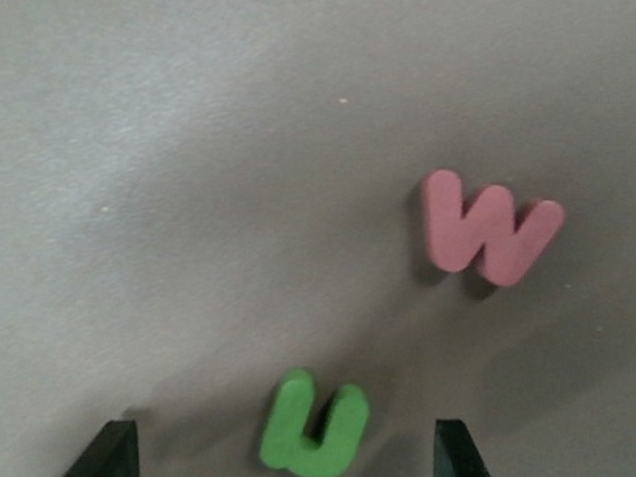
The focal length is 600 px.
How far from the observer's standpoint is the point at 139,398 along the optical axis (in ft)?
0.513

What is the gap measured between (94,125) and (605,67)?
0.131 m

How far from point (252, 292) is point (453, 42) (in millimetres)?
81

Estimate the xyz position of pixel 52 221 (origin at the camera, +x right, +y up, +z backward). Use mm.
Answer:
(-66, 4, -150)

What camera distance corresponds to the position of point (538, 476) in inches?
6.53

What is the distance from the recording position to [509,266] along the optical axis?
0.151 metres

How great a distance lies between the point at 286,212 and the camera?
15.3cm

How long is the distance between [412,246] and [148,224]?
0.221 feet

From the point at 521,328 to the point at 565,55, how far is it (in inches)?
2.84

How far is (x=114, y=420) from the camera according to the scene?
0.506ft

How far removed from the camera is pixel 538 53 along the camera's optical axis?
152 mm

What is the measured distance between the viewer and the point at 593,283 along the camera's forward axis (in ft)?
0.525

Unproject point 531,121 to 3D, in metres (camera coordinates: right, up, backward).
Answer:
(0.055, 0.030, -0.154)

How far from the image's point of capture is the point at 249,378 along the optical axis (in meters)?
0.158

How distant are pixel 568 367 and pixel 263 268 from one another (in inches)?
3.39

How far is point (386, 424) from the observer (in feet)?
0.530

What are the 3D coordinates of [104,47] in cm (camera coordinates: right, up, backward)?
(-5.2, 4.7, -14.5)

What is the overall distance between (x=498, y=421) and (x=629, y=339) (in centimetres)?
4.2
